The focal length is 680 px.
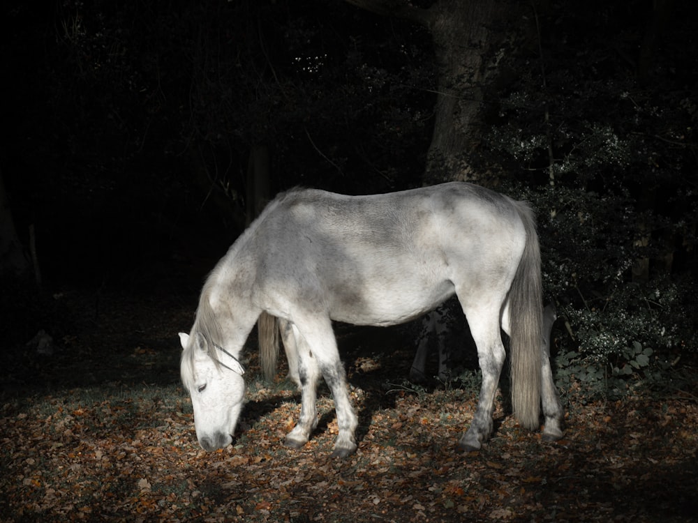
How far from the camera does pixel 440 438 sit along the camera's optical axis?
6.21 m

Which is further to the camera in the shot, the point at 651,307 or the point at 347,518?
the point at 651,307

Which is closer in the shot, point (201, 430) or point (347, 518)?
point (347, 518)

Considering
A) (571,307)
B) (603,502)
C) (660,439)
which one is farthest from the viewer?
(571,307)

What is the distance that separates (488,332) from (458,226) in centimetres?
96

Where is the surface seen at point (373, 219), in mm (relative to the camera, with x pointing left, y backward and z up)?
(-213, -5977, 373)

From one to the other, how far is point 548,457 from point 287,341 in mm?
2787

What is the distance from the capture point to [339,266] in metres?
5.90

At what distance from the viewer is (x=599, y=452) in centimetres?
565

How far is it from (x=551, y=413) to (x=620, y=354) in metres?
1.52

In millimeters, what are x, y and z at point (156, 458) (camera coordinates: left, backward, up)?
(1715, -6027, -1759)

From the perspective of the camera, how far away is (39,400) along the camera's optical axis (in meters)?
7.88

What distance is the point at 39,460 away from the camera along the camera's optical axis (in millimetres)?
5887

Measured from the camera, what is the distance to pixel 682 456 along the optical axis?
17.8ft

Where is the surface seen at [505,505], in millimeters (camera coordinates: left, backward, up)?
(-1090, -4723, -1710)

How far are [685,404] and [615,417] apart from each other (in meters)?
0.79

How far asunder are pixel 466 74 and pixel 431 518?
18.3 ft

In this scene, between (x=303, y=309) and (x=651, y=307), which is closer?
(x=303, y=309)

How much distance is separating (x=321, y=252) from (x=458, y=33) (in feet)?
13.6

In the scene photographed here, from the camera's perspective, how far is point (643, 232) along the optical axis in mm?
7328

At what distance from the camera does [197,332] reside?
5.98 metres

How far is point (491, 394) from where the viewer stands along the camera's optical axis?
590cm

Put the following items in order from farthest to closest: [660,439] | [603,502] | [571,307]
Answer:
1. [571,307]
2. [660,439]
3. [603,502]
